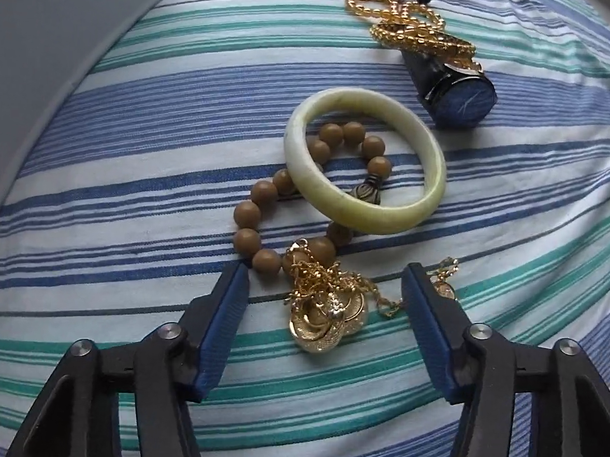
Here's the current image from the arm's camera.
Q: Give me the width of the jewelry at pixel column 327, row 197, please. Report lengths in millimeters. A rough figure will do. Just the number.
A: 75
Q: Between the striped bed cover at pixel column 565, row 214 and the jewelry at pixel column 327, row 197, which is at greater depth?
A: striped bed cover
